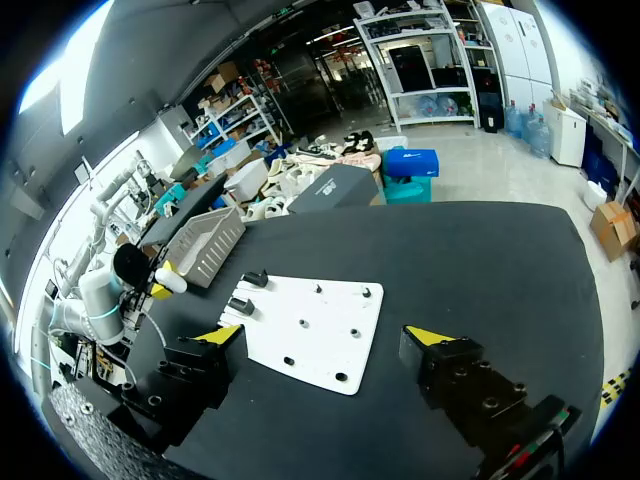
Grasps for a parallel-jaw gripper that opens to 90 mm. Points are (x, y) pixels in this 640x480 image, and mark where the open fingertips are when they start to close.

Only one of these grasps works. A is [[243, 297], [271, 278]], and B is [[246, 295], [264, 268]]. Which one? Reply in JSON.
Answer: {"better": "B", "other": "finger_hits_object"}

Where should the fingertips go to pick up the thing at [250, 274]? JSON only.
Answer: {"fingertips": [[244, 283], [274, 283]]}

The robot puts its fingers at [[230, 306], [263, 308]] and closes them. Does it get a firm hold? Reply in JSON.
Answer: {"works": true}

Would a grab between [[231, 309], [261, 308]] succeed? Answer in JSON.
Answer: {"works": true}

